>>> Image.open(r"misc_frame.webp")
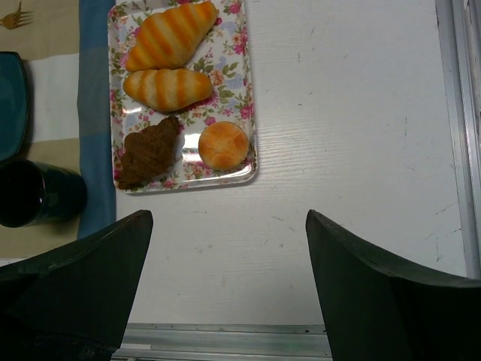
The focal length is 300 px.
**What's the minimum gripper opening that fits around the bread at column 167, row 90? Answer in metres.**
0.057

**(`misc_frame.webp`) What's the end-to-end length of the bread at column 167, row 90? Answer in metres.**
0.132

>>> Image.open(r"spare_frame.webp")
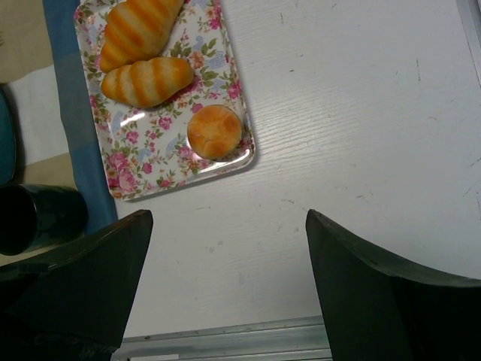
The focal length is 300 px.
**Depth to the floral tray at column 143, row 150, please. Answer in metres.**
0.410

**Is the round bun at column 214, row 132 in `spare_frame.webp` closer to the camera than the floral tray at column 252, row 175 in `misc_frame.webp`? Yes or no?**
Yes

